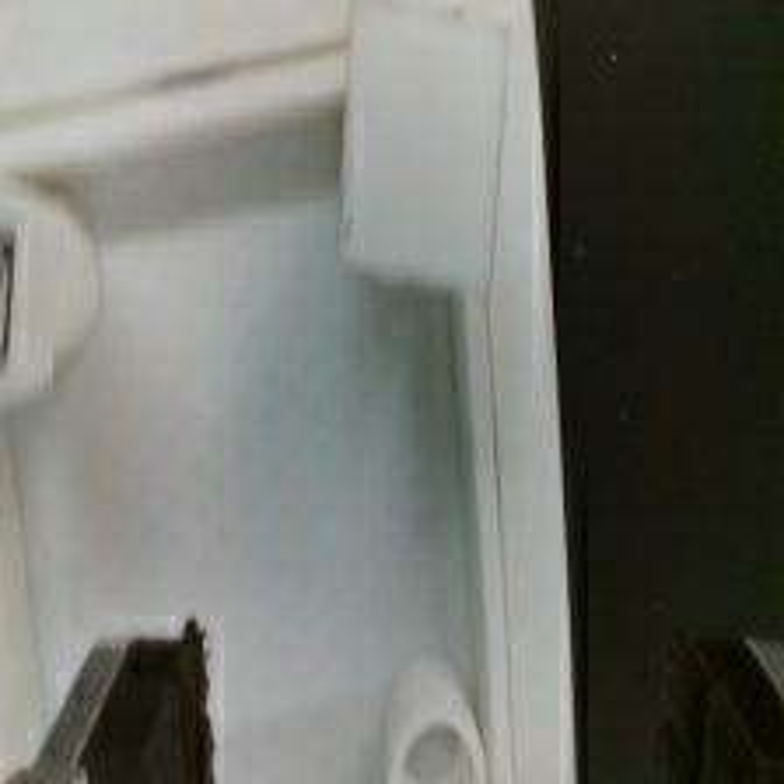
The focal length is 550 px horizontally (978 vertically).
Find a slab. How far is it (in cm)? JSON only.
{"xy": [246, 456], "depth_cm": 19.4}
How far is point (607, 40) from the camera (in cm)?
19.8
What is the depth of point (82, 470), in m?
0.189
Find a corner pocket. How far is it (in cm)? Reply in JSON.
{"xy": [428, 729], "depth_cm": 18.6}
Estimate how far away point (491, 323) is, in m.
0.173
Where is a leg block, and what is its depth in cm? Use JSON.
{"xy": [439, 141], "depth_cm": 11.0}
